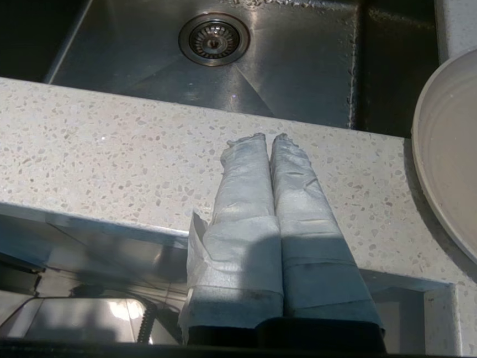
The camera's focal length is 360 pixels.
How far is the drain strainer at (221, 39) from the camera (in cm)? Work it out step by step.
Actual span ≈ 11.7 cm
Endpoints: (179, 39), (248, 39)
Span in pixels = 248 − 179 = 69 px
Depth = focal length × actual span ÷ span in pixels = 360 × 11.7 ÷ 69 = 61.0 cm
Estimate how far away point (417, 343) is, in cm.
24.8
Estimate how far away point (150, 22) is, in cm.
61.9
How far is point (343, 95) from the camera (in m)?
0.546
